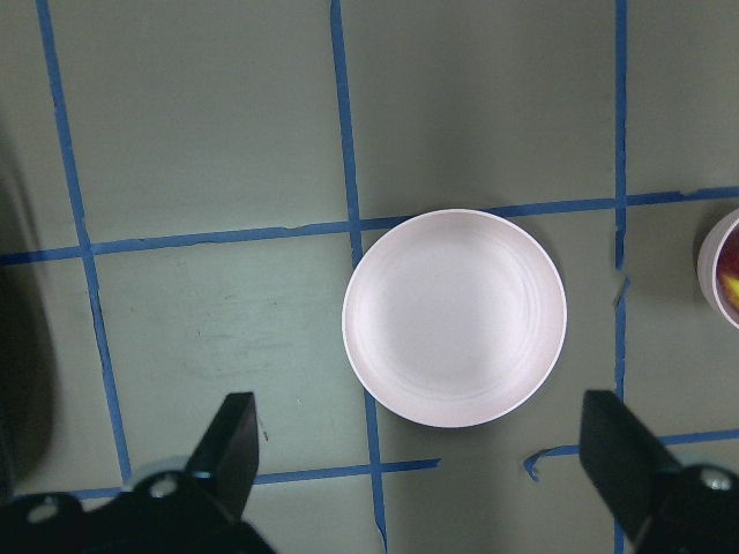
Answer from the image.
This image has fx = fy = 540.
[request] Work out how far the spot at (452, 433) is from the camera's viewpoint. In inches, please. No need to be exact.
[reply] 21 inches
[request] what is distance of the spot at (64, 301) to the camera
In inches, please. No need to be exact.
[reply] 19 inches
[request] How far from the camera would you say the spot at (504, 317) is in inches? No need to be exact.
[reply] 20 inches
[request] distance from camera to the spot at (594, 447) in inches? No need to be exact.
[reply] 5 inches
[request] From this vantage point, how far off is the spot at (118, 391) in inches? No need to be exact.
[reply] 20 inches
